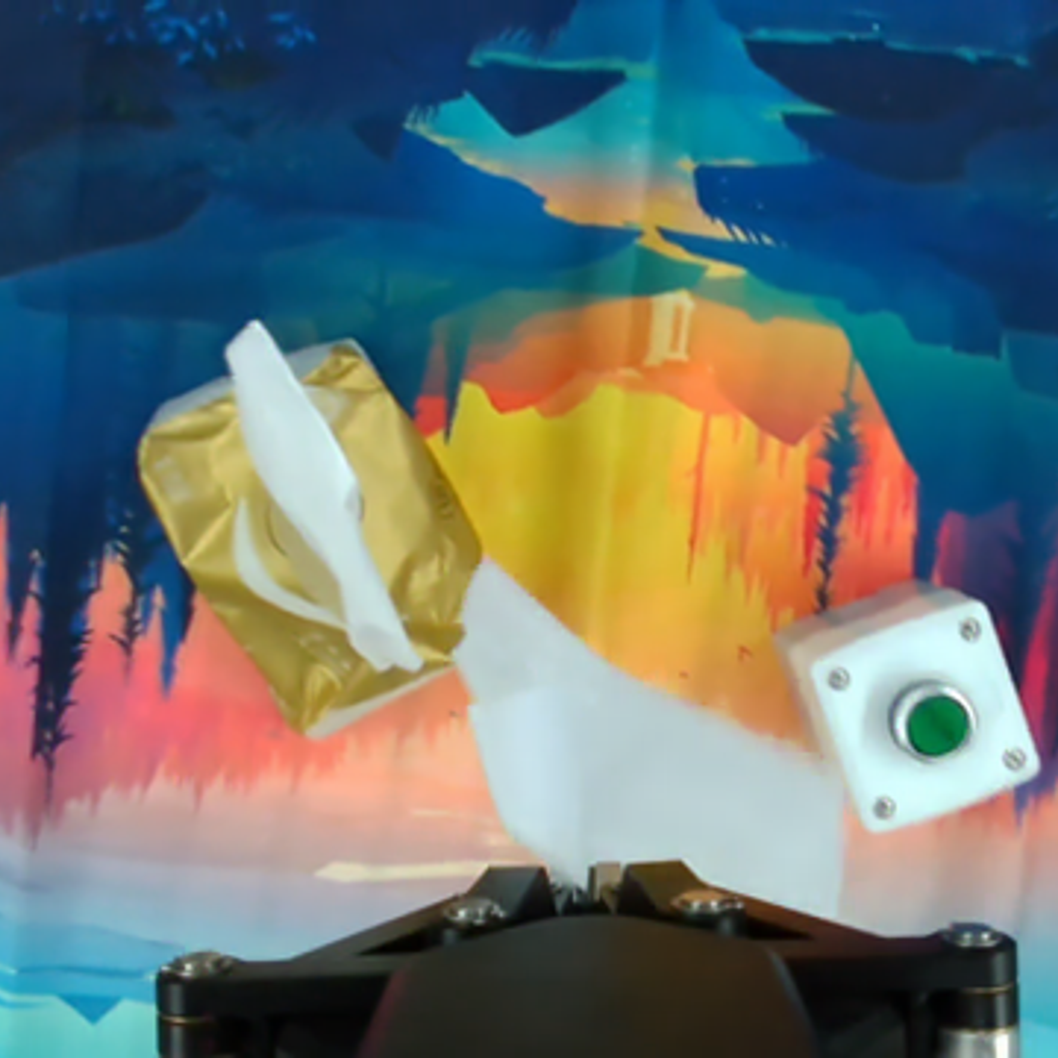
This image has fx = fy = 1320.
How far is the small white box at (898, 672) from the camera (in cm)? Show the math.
Actual size ≈ 8.5 cm
Opposite edges: (871, 598), (948, 808)
Size in the image = √((948 − 871)² + (808 − 598)²) = 224 px
Depth = focal length × actual size / size in the image = 1320 × 8.5 / 224 = 50.1 cm
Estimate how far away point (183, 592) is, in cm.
53.6
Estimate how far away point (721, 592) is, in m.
0.554
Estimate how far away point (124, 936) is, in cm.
54.9
